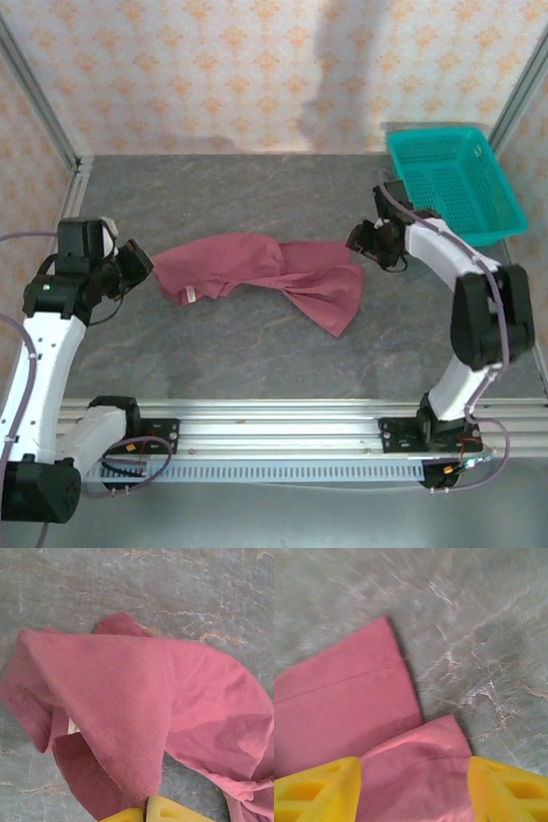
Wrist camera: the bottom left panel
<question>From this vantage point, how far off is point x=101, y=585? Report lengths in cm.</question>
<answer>34.2 centimeters</answer>
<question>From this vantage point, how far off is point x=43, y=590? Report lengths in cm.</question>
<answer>30.6 centimeters</answer>
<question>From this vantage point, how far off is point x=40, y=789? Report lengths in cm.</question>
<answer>28.4 centimeters</answer>
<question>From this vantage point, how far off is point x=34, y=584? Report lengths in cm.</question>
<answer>30.3 centimeters</answer>
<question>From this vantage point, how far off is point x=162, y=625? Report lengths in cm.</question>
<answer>38.1 centimeters</answer>
